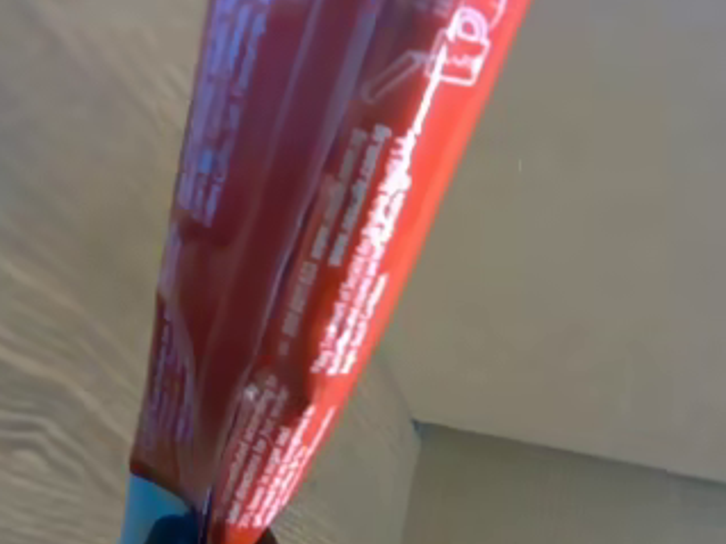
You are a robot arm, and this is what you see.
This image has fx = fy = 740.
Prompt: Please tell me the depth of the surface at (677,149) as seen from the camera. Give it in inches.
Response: 12.2 inches

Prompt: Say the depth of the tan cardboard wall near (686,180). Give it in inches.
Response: 12.8 inches

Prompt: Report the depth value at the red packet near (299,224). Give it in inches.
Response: 2.8 inches

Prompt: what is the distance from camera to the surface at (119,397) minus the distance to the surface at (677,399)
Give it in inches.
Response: -12.6 inches

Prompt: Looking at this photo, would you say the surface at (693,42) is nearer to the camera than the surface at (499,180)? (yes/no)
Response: yes

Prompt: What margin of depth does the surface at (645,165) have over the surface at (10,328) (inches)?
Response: 6.0 inches

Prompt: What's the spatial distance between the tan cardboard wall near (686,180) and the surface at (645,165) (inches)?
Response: 0.7 inches

